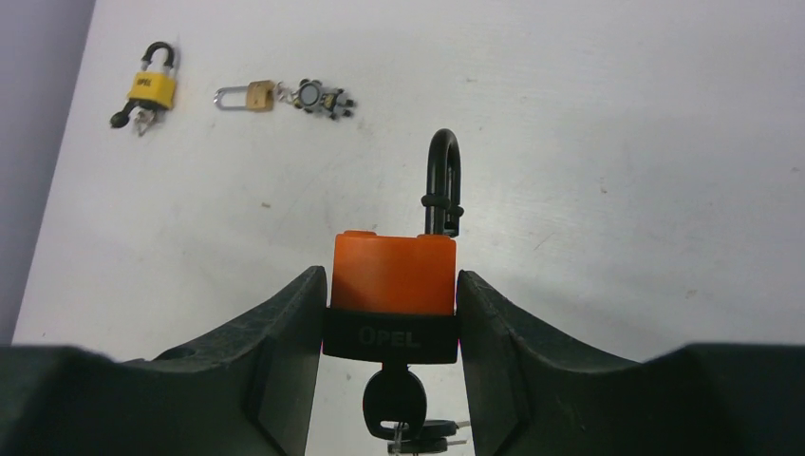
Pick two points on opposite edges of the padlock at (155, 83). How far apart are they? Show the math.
Actual size ≈ 10.4 cm
Edges: (135, 124), (174, 49)
Apparent size = sqrt((174 - 135)^2 + (124 - 49)^2) = 85 px
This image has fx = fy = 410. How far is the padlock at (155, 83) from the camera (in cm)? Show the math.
Distance = focal length * actual size / apparent size = 410 * 10.4 / 85 = 50.2 cm
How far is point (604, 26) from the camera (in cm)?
30.2
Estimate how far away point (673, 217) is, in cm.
27.4
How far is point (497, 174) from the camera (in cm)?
32.4
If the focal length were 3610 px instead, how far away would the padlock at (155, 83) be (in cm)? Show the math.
Distance = focal length * actual size / apparent size = 3610 * 10.4 / 85 = 441.7 cm
